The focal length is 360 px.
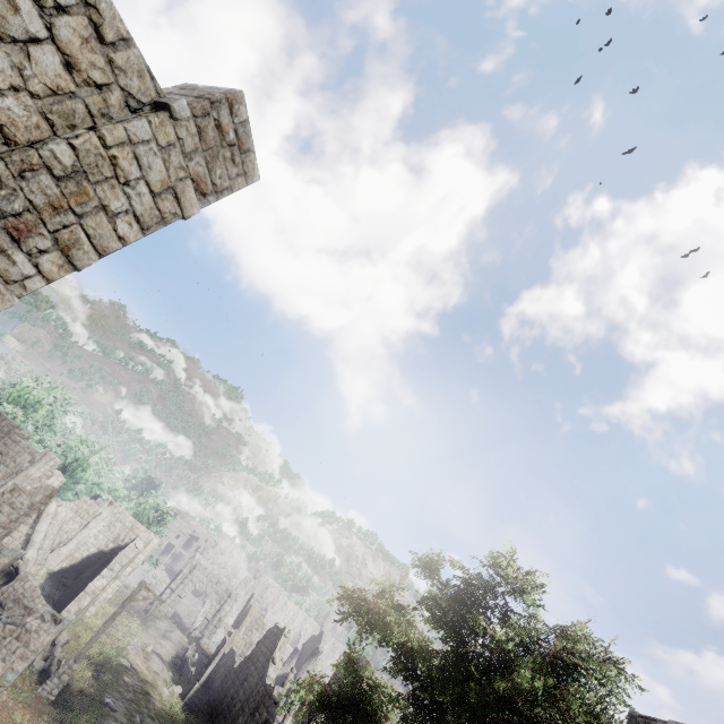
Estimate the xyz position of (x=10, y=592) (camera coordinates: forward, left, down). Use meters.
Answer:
(18.78, 18.22, 11.94)

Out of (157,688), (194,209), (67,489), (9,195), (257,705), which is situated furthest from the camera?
(67,489)

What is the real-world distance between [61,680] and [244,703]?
11.9 metres

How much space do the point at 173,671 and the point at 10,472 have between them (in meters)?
19.6

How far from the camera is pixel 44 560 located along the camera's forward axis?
26.6 metres

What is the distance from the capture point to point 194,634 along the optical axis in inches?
1656

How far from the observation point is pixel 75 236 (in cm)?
438

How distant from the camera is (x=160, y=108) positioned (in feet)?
15.7

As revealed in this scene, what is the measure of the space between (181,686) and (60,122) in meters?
35.8

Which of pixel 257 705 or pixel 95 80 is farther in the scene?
pixel 257 705

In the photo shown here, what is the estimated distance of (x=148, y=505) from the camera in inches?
1538

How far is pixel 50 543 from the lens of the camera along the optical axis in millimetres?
26875

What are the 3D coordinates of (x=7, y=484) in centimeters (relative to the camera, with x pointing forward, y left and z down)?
(2644, 2590, 896)

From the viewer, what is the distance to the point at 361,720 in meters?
10.6

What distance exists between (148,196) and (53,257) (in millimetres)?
1418

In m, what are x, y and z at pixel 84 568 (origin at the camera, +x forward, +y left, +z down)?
(30.47, 23.38, 17.38)

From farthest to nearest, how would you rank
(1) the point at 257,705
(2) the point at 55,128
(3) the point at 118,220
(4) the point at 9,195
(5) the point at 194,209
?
(1) the point at 257,705
(5) the point at 194,209
(3) the point at 118,220
(2) the point at 55,128
(4) the point at 9,195

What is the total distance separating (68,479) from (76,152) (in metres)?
43.7

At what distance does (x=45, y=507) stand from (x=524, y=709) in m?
32.9

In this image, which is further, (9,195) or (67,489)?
(67,489)

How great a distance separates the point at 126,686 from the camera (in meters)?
20.5

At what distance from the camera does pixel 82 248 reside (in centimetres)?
448

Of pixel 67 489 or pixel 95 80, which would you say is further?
pixel 67 489
